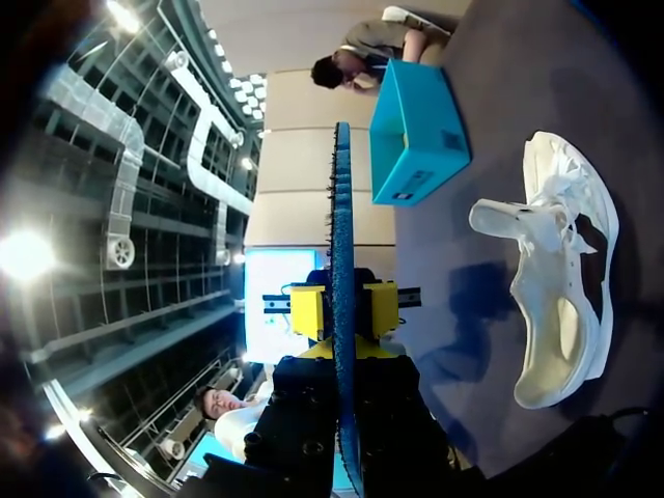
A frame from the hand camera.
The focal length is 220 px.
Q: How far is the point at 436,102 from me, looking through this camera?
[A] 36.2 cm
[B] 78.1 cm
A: [A] 36.2 cm
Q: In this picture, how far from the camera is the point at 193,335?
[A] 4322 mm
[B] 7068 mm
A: [A] 4322 mm
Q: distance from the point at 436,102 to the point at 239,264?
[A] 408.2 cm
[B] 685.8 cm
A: [B] 685.8 cm
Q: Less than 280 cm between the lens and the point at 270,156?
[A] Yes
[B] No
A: [A] Yes
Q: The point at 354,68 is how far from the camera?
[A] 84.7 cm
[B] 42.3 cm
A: [A] 84.7 cm
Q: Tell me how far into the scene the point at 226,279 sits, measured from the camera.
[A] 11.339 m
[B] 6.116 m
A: [B] 6.116 m
